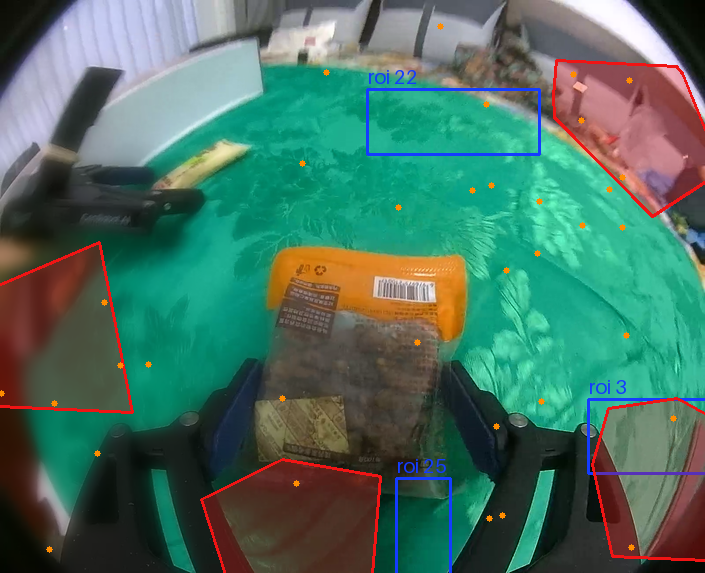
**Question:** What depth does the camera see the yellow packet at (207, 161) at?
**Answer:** 18.8 cm

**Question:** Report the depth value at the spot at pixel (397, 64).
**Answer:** 71.5 cm

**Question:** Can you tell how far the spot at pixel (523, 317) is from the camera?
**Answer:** 12.7 cm

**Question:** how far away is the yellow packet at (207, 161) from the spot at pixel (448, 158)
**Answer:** 20.8 cm

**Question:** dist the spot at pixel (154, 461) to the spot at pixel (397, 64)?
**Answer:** 111.7 cm

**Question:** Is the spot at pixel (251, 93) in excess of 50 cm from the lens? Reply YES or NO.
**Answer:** NO

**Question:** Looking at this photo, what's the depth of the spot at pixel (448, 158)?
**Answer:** 20.8 cm

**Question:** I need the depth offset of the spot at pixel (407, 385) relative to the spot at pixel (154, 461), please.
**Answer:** 4.4 cm

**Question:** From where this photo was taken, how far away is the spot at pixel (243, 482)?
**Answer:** 8.6 cm

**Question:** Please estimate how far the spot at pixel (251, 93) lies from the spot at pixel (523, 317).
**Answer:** 43.5 cm

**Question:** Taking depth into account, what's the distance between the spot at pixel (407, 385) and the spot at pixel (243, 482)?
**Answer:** 8.0 cm

